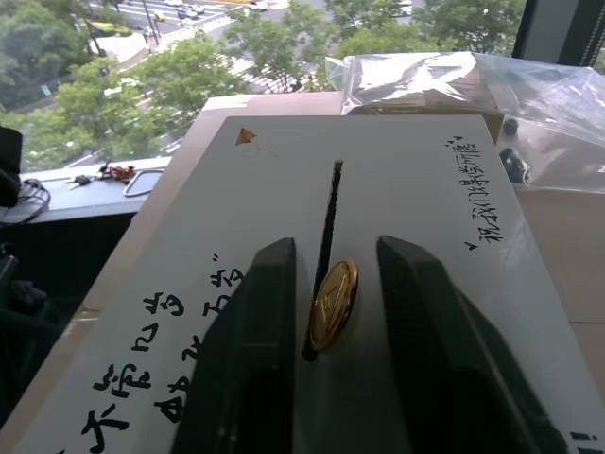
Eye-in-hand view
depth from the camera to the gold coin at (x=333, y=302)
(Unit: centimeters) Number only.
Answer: 8.5
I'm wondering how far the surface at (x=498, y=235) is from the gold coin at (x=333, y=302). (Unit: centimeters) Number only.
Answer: 6.2
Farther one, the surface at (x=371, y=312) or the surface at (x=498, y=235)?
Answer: surface at (x=498, y=235)
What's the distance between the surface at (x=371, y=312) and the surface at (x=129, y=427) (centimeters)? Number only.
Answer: 6.0
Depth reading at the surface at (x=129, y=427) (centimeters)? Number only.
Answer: 8.0
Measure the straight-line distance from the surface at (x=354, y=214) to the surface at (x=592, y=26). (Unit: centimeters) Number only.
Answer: 56.1
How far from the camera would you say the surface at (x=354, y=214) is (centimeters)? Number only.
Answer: 12.4
